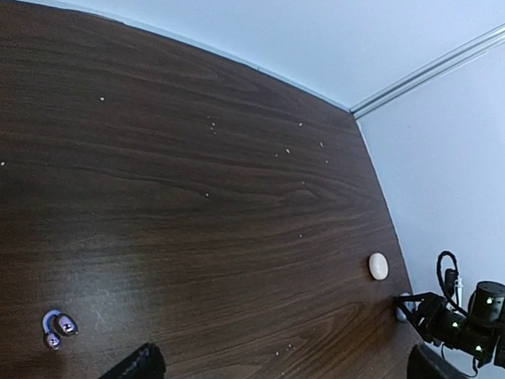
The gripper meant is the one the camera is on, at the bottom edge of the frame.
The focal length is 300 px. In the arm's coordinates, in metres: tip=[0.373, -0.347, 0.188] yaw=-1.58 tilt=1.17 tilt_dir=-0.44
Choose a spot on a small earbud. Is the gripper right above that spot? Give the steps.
Small earbud: pixel (64, 323)
Spot straight below the gripper: (131, 358)
Gap right in the picture ≈ -0.059 m
Gap up in the picture ≈ 0.013 m
Picture right, in the arm's axes = (cos(yaw), sin(yaw)) = (cos(-1.58), sin(-1.58)) = (-0.009, -1.000)
Picture up, in the arm's axes = (-sin(yaw), cos(yaw)) = (1.000, -0.009)
Move = gap right * picture right + gap up * picture up = -0.059 * (-0.009, -1.000) + 0.013 * (1.000, -0.009) = (0.014, 0.059) m
Target = tip + move = (0.373, -0.347) + (0.014, 0.059) = (0.387, -0.288) m
Length of the move = sqrt(0.014^2 + 0.059^2) = 0.061 m
Lined up (within 0.02 m)? 0.061 >= 0.02, so no
